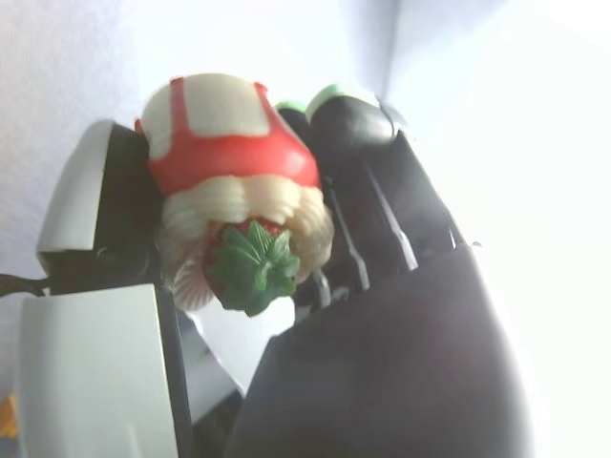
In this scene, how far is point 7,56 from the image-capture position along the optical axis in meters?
0.113

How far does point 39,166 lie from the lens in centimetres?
14.8

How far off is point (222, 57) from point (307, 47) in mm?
62

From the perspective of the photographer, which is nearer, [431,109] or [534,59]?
[534,59]

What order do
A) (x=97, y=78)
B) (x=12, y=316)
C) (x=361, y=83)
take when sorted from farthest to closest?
(x=361, y=83) → (x=12, y=316) → (x=97, y=78)

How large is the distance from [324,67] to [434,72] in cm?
8.5

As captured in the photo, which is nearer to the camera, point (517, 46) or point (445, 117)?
point (517, 46)

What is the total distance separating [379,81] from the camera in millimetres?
286

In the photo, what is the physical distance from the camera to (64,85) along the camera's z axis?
0.132 m

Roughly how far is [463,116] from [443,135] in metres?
0.032

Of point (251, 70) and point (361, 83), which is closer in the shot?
point (251, 70)

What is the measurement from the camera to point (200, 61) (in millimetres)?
165

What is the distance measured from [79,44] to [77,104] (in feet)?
0.087

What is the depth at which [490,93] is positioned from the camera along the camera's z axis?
0.711ft

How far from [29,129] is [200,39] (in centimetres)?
8.8

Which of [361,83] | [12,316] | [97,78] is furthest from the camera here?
[361,83]

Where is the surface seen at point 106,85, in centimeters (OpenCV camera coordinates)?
(-10.2, -7.3, 14.3)

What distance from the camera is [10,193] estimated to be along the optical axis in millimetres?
146

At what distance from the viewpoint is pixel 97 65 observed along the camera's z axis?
0.136 metres

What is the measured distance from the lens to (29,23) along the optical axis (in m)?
0.111

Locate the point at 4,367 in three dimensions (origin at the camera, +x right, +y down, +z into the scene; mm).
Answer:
(-235, 91, 221)

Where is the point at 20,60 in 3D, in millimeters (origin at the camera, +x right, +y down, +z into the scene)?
(-118, -71, 117)

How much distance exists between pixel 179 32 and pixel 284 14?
6.2 cm
